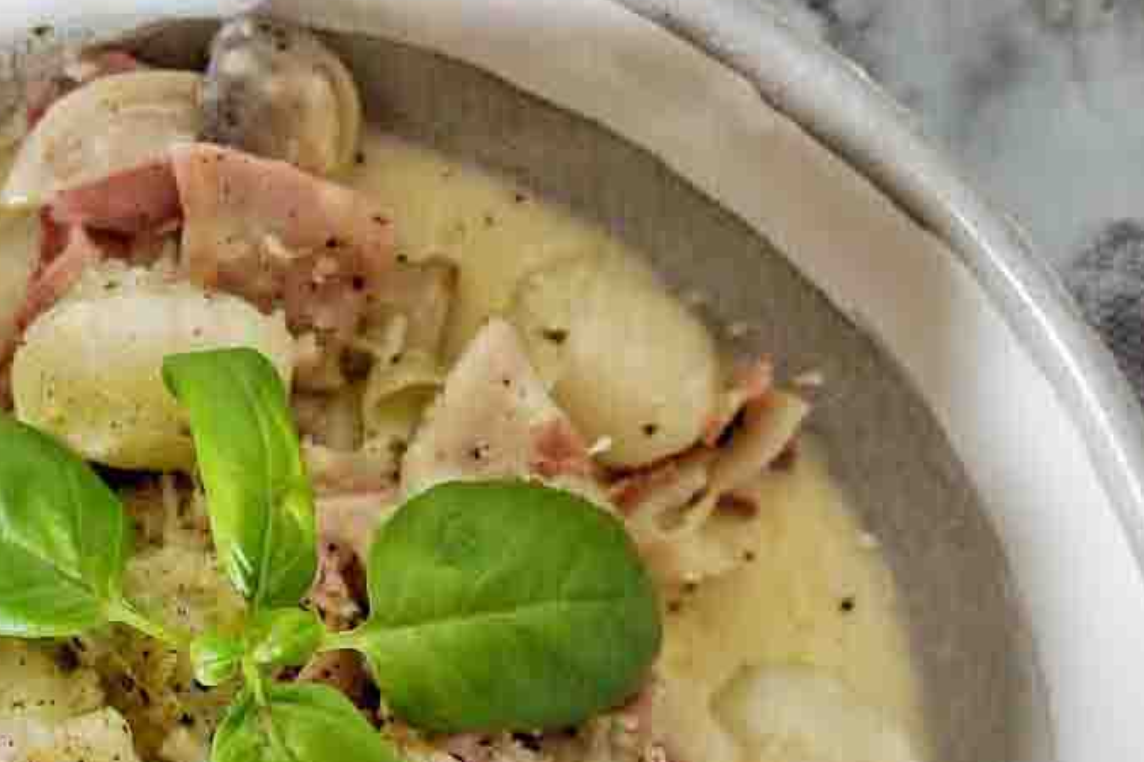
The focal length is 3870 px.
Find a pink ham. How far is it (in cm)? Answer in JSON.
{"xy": [280, 238], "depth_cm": 43.9}
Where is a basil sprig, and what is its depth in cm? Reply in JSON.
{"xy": [277, 740], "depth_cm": 39.3}
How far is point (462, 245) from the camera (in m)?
0.456
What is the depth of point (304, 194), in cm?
43.8
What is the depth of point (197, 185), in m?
0.435
